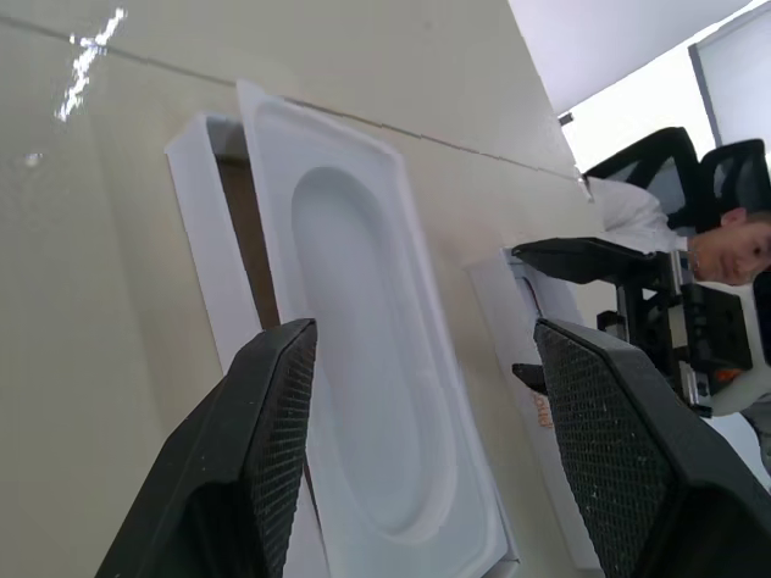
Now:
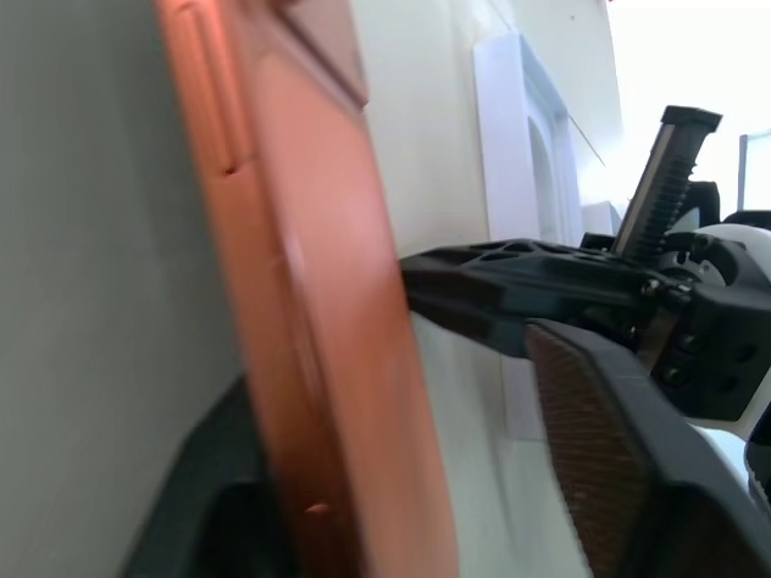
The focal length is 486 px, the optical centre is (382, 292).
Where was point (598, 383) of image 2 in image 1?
on the gripper
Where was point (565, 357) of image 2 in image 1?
on the gripper
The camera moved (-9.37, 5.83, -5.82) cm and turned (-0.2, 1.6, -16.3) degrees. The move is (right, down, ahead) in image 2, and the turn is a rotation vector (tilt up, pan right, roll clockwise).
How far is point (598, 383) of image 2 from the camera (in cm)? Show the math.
Match in image 1: it moves with the camera, so can't triangulate
Depth by eye: about 7.0 cm
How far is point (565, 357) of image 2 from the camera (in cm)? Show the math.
Match in image 1: it moves with the camera, so can't triangulate
Depth by eye: about 8.1 cm
